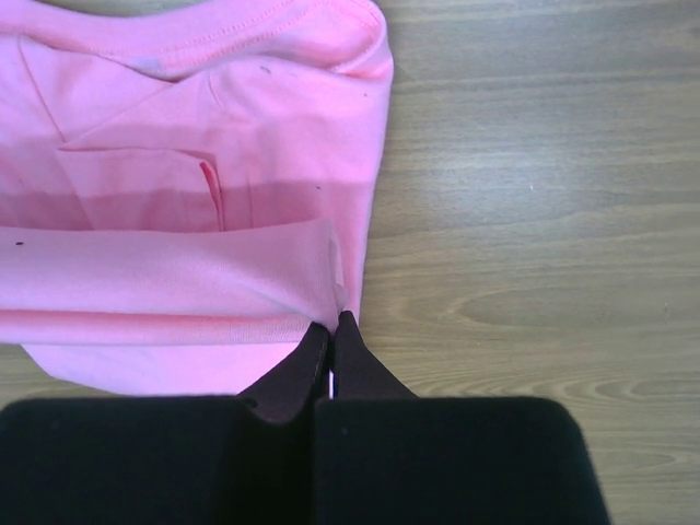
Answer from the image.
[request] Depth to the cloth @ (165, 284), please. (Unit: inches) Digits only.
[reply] 6.3
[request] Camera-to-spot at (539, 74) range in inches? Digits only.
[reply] 7.5
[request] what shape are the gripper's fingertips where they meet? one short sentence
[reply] They taper to a narrow point.
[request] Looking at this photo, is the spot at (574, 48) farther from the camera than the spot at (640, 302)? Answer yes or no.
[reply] no
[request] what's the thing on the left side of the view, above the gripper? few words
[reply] a folded pink shirt
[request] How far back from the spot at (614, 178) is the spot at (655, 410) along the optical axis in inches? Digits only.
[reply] 3.3
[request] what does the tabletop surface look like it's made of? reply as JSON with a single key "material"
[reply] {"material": "wood or wood-look laminate"}
